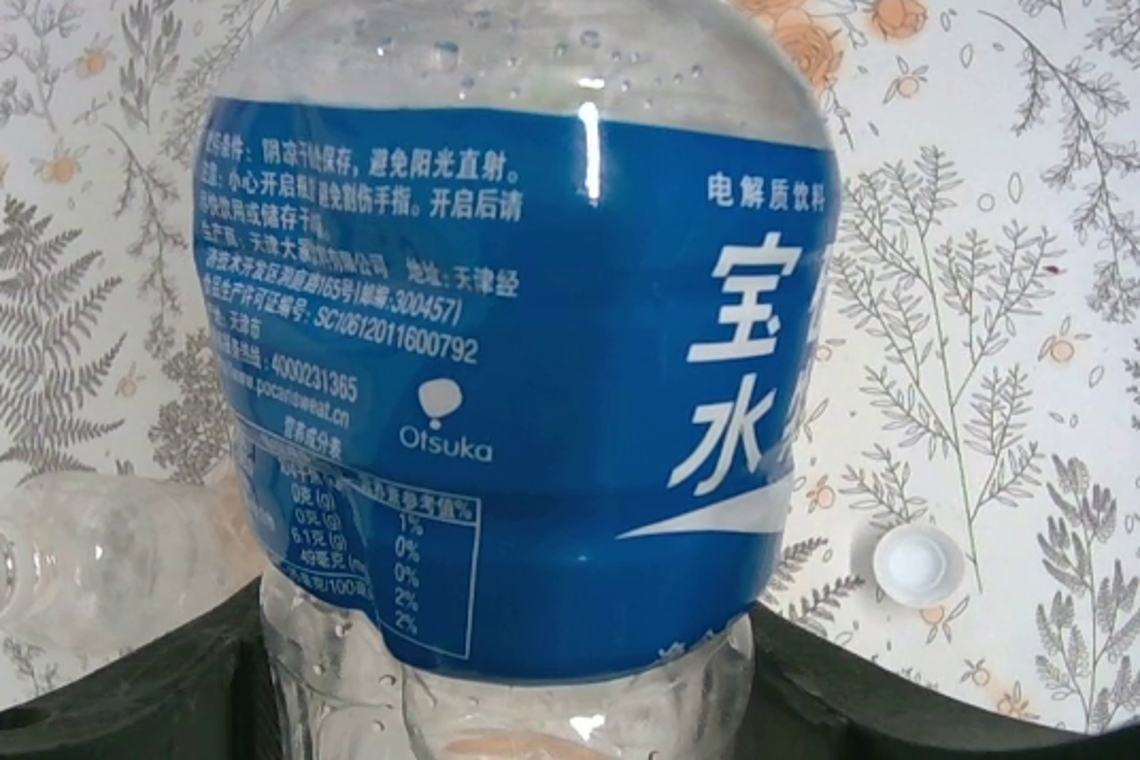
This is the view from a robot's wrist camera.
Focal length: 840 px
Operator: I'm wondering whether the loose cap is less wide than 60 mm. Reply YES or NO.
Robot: YES.
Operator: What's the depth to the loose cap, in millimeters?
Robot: 311
